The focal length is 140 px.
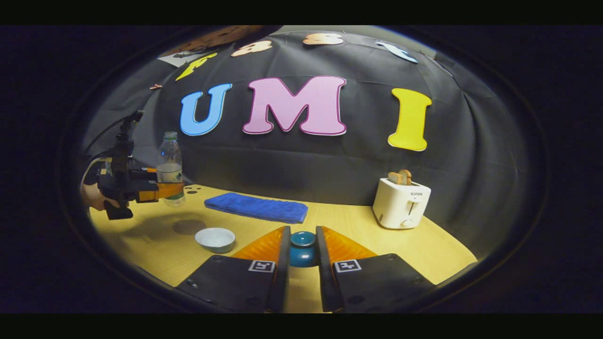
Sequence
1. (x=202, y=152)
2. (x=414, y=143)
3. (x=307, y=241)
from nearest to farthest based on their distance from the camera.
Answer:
(x=307, y=241) < (x=414, y=143) < (x=202, y=152)

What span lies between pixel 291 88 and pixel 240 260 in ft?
1.806

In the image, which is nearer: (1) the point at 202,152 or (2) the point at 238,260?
(2) the point at 238,260

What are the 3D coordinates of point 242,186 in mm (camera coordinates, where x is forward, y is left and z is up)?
(597, 264, -27)

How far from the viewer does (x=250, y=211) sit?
0.424m

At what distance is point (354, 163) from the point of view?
48.5cm

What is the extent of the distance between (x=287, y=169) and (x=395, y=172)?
0.426m

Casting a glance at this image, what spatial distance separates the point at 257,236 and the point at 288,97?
1.655 feet

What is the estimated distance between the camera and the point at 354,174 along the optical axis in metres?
0.499

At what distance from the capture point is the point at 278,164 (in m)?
0.530

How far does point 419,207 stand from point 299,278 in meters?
0.386

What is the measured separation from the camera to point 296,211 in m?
0.441

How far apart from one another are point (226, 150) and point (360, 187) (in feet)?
1.903

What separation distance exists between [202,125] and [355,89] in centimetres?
69.7

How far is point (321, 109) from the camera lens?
42.5cm

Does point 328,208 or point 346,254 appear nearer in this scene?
point 346,254

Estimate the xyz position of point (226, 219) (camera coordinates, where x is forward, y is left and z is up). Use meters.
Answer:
(0.369, 0.227, -0.133)

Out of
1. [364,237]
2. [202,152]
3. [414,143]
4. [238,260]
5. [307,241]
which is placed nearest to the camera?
[238,260]

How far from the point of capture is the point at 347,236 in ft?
1.067

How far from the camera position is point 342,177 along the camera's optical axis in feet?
1.678

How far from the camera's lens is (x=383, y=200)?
388mm

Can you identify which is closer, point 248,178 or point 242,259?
point 242,259

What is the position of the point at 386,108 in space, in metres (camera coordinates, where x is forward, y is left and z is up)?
(0.382, -0.312, 0.301)
